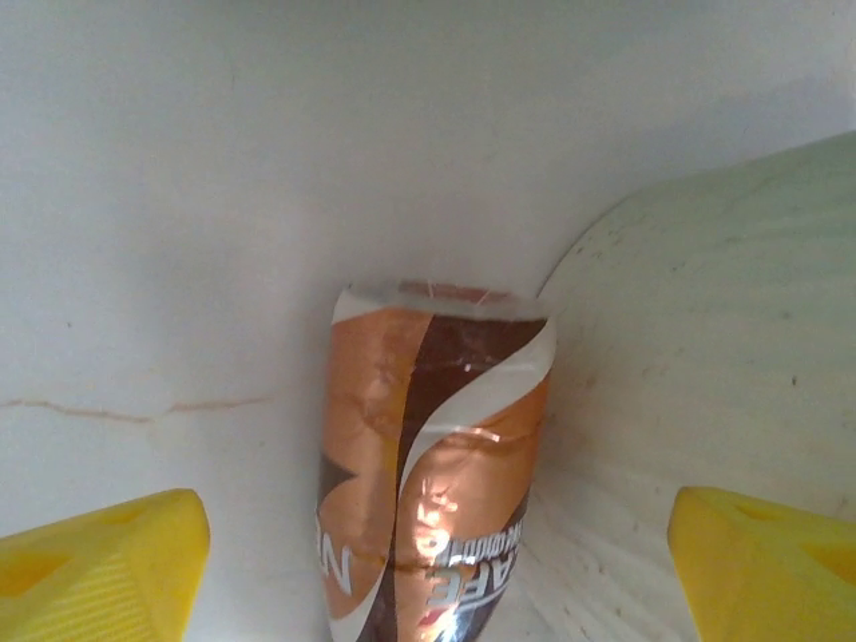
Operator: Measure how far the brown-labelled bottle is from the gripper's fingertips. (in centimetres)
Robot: 2.7 centimeters, roughly.
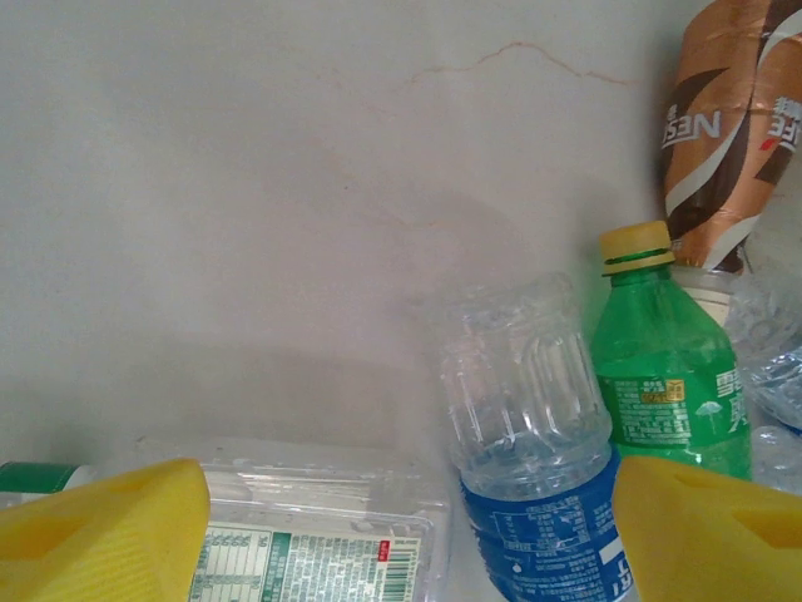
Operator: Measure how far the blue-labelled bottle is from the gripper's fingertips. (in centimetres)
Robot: 9.0 centimeters, roughly.
